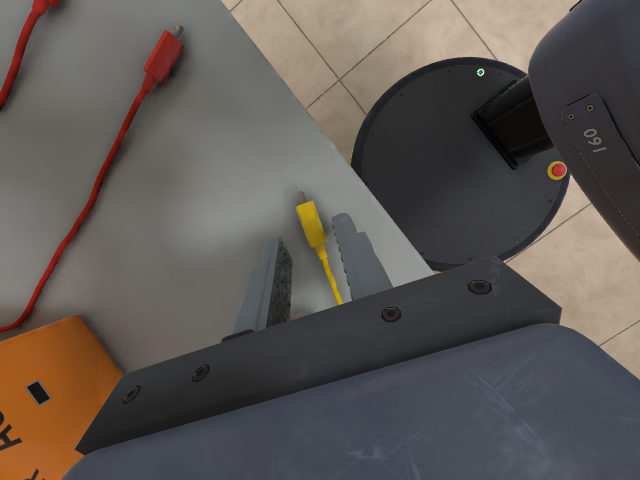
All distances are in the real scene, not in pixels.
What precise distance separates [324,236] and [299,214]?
0.023 m

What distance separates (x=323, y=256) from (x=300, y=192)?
47mm

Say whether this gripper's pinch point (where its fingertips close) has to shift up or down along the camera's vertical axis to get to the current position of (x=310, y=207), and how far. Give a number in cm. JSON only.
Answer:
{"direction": "up", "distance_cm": 2.2}

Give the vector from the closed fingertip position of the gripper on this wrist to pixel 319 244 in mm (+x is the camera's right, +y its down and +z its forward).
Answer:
(5, 3, 15)

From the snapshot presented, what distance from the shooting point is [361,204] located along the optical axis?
17.9cm

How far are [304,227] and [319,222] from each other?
0.036 ft

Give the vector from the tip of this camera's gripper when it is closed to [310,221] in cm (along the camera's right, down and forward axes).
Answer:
(-0.1, -1.2, 1.4)

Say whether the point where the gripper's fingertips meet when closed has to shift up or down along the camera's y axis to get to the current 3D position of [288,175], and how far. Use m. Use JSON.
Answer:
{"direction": "up", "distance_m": 0.046}

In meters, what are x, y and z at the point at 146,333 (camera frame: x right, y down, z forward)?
(-0.138, 0.074, 0.201)

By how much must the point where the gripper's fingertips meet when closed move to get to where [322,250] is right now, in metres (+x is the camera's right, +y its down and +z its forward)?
(0.007, 0.007, 0.018)

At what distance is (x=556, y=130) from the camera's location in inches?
7.33

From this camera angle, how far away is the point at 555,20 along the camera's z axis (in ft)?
2.819

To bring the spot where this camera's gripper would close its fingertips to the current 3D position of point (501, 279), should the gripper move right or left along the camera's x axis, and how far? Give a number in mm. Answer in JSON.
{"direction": "right", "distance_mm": 46}

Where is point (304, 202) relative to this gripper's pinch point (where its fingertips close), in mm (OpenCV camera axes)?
(-5, -25, 17)

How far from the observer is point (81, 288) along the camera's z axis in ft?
0.664

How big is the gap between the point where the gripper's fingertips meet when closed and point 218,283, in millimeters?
87

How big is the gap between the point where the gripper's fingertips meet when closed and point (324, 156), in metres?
0.063

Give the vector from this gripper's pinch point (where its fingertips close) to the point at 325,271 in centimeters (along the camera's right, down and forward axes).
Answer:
(0.9, 2.2, 2.1)

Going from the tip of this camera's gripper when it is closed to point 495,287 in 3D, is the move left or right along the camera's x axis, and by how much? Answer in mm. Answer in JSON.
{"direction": "right", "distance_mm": 44}

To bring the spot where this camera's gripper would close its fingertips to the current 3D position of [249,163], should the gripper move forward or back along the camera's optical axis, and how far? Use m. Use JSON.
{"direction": "forward", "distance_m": 0.027}
